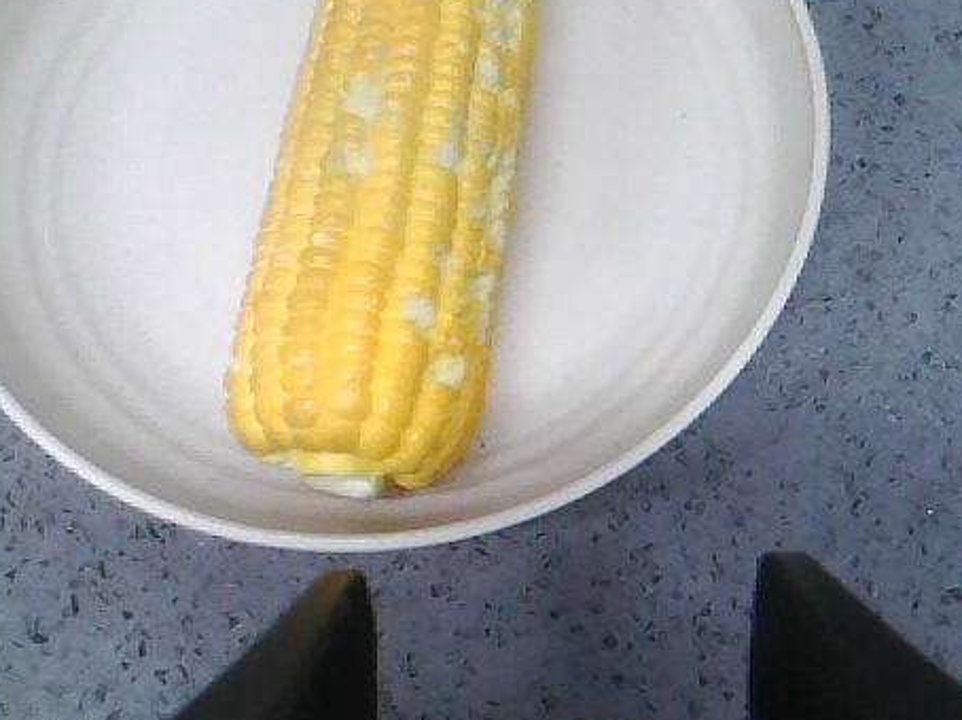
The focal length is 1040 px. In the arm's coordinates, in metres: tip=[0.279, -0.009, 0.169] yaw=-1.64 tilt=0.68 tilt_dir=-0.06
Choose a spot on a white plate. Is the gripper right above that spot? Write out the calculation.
White plate: pixel (111, 75)
Going straight down, the gripper lands at: (551, 657)
Gap right in the image: about -0.104 m
Gap up in the image: about 0.132 m
Image right, in the arm's axes = (cos(yaw), sin(yaw)) = (cos(-1.64), sin(-1.64)) = (-0.069, -0.998)
Image up, in the arm's axes = (-sin(yaw), cos(yaw)) = (0.998, -0.069)
Move = gap right * image right + gap up * image up = -0.104 * (-0.069, -0.998) + 0.132 * (0.998, -0.069) = (0.139, 0.095) m
Goal = tip + move = (0.279, -0.009) + (0.139, 0.095) = (0.418, 0.086) m
Length of the move = sqrt(0.139^2 + 0.095^2) = 0.168 m
Lined up (within 0.02 m)? 0.168 >= 0.02, so no
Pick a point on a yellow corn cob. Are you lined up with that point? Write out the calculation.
Yellow corn cob: pixel (357, 380)
Going straight down, the gripper lands at: (551, 657)
Gap right in the image: about -0.034 m
Gap up in the image: about 0.044 m
Image right, in the arm's axes = (cos(yaw), sin(yaw)) = (cos(-1.64), sin(-1.64)) = (-0.069, -0.998)
Image up, in the arm's axes = (-sin(yaw), cos(yaw)) = (0.998, -0.069)
Move = gap right * image right + gap up * image up = -0.034 * (-0.069, -0.998) + 0.044 * (0.998, -0.069) = (0.046, 0.031) m
Goal = tip + move = (0.279, -0.009) + (0.046, 0.031) = (0.325, 0.022) m
Length of the move = sqrt(0.046^2 + 0.031^2) = 0.055 m
Lined up (within 0.02 m)? 0.055 >= 0.02, so no
